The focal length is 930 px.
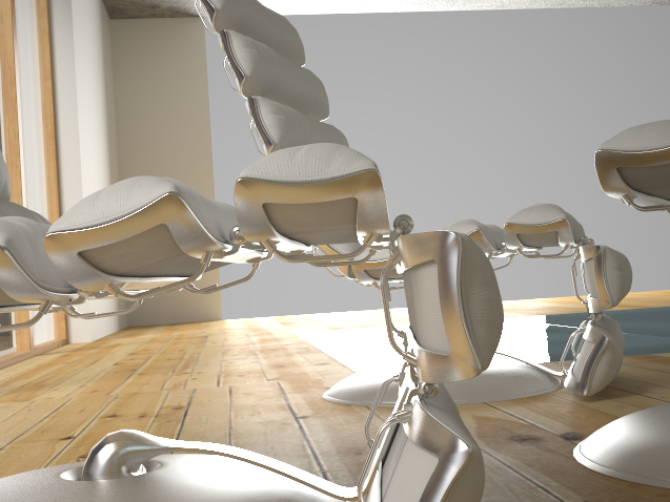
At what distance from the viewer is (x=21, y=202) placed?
429cm

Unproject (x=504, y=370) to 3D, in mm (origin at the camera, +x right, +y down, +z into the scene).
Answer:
(365, 258, 2006)

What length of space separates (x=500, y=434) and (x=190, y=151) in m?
6.25

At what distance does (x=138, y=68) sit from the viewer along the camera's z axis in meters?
7.46

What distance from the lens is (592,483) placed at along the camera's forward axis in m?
1.12

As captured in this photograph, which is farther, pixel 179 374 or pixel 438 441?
pixel 179 374

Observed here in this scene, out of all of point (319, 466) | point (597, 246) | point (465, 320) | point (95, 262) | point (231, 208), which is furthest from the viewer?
point (597, 246)

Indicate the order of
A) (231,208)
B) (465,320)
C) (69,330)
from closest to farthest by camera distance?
(465,320), (231,208), (69,330)

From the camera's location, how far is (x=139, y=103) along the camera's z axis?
745 centimetres

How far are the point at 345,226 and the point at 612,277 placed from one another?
1049mm

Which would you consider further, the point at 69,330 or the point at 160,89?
the point at 160,89

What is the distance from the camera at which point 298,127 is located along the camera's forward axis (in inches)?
81.0

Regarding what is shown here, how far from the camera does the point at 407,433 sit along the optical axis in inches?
33.2

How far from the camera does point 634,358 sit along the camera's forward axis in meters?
2.53

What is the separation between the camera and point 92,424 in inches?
75.3

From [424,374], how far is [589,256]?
3.45 ft

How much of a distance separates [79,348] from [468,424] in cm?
351

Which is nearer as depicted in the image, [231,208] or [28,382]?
[231,208]

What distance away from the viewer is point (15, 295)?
83cm

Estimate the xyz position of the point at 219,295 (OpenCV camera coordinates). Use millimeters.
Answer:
(-926, 359, 7469)

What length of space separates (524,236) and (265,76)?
68 cm

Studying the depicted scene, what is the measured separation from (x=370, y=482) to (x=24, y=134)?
155 inches

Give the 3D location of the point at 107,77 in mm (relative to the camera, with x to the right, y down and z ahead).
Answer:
(-1702, -1304, 7016)
